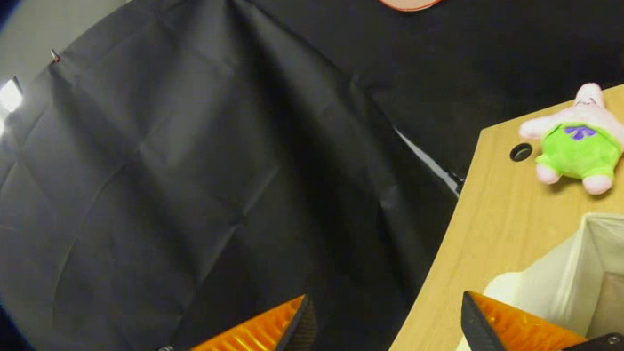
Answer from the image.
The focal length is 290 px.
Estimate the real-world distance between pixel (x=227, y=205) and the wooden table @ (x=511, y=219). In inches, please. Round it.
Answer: About 25in
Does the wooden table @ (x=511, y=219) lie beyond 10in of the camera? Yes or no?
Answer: Yes
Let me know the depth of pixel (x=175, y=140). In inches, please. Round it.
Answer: About 28in
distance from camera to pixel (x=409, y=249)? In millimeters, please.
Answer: About 984mm
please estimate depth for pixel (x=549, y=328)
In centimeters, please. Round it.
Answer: About 7cm
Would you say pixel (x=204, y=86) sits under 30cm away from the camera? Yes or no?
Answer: No
